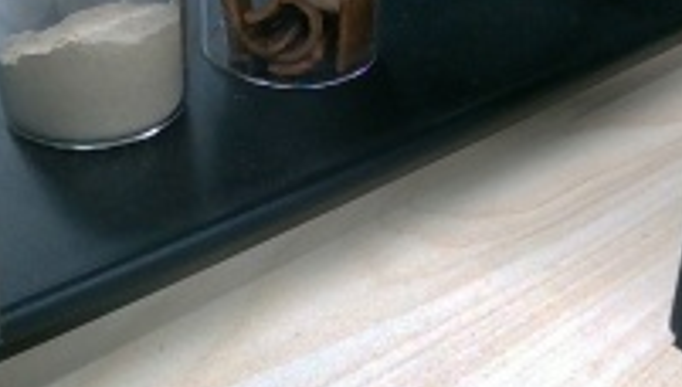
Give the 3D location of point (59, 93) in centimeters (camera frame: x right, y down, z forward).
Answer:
(-7.7, -2.7, 19.2)

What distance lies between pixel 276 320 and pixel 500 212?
0.252 feet

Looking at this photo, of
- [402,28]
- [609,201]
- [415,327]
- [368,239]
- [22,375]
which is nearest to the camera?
[22,375]

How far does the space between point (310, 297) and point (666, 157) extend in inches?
5.28

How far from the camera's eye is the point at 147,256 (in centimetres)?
16.8

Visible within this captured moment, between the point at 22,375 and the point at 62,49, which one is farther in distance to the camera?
the point at 62,49

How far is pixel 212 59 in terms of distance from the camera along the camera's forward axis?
25.3cm

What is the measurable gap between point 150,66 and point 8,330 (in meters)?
0.083

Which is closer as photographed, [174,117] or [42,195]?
[42,195]

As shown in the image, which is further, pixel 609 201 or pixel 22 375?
pixel 609 201

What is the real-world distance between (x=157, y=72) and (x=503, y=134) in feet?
0.381

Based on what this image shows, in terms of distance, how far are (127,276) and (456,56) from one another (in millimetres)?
157

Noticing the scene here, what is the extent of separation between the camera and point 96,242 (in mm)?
176

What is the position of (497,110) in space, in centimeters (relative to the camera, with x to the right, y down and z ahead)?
(4.9, -2.7, 23.8)

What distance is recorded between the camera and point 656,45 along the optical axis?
29.3cm

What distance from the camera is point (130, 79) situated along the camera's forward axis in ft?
0.642

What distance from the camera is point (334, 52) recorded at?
0.791 feet

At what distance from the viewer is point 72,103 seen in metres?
0.194

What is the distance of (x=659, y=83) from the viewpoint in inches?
11.36

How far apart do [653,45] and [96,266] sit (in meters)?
0.227

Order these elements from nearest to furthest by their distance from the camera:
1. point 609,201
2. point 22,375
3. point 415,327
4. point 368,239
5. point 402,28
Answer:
point 22,375
point 415,327
point 368,239
point 609,201
point 402,28

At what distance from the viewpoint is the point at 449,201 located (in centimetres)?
21.7

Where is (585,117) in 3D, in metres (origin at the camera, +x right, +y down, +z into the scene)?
(0.084, -0.027, 0.263)
